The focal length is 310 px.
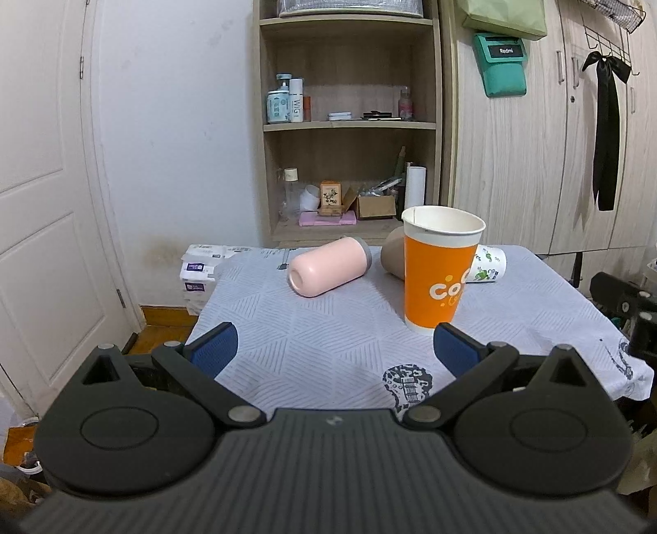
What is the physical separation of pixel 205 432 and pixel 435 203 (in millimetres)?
864

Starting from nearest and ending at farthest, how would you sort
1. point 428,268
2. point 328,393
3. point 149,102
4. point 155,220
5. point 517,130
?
point 328,393
point 428,268
point 517,130
point 149,102
point 155,220

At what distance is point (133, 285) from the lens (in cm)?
134.8

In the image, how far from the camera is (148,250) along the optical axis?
127.3 cm

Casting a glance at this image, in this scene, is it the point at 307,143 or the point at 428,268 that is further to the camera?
the point at 307,143

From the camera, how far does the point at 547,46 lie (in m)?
0.551

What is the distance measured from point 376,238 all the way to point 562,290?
52.9cm

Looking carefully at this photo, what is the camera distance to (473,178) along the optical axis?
2.404 ft

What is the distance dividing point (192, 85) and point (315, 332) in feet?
3.709

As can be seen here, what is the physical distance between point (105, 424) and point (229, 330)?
86 mm

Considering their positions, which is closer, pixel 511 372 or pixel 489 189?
pixel 511 372

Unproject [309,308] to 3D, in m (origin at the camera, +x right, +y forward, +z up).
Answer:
(-0.029, 0.391, -0.071)

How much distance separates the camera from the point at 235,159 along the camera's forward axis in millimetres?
1124

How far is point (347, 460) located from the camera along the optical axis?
4.6 cm

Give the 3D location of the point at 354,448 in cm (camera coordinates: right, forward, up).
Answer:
(0.4, 5.0, -3.7)

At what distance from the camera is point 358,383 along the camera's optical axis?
273mm

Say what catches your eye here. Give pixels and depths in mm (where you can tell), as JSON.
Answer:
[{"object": "white patterned paper cup", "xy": [488, 267], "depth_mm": 410}, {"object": "tan cup", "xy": [391, 258], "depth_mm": 435}, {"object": "white door", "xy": [41, 205]}, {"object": "orange paper cup", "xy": [439, 271], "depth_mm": 296}, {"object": "pink cup", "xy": [328, 271], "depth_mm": 410}, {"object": "cloth-covered table", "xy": [328, 328], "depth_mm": 353}]

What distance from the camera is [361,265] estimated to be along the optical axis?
0.439m
